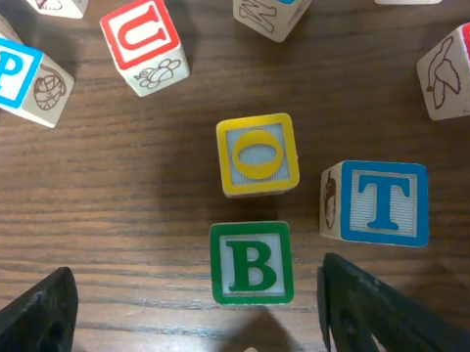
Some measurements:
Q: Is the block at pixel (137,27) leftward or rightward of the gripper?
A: left
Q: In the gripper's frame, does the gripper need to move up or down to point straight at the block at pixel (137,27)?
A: up
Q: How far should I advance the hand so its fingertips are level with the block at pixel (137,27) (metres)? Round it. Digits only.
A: 0.08
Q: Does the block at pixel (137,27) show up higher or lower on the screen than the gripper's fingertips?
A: higher
